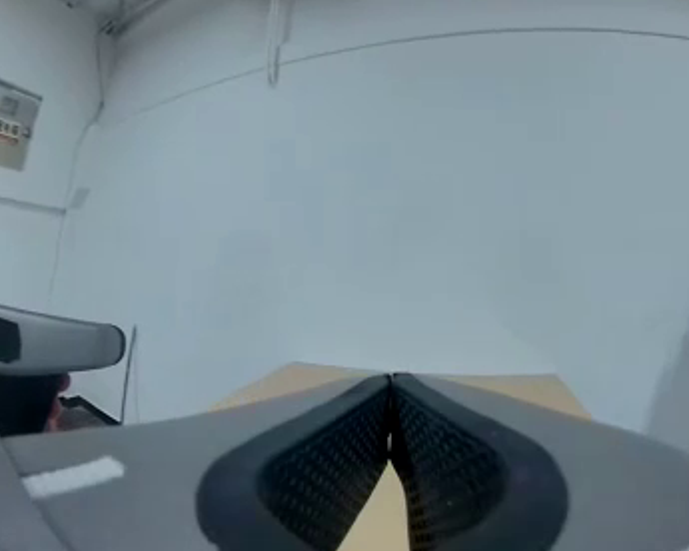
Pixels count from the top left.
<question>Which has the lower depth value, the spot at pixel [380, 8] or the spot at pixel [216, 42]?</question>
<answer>The spot at pixel [380, 8].</answer>
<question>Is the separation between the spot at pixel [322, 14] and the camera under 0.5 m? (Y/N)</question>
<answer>N.</answer>
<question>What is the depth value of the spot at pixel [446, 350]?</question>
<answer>1.014 m.</answer>
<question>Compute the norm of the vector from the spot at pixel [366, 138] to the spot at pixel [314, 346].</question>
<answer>0.846 m.</answer>
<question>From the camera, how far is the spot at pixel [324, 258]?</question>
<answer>1.185 m.</answer>
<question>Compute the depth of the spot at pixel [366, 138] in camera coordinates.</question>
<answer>1.106 m.</answer>
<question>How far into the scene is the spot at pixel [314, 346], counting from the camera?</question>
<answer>1.211 m.</answer>
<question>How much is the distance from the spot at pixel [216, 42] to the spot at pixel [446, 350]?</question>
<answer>1.988 m.</answer>
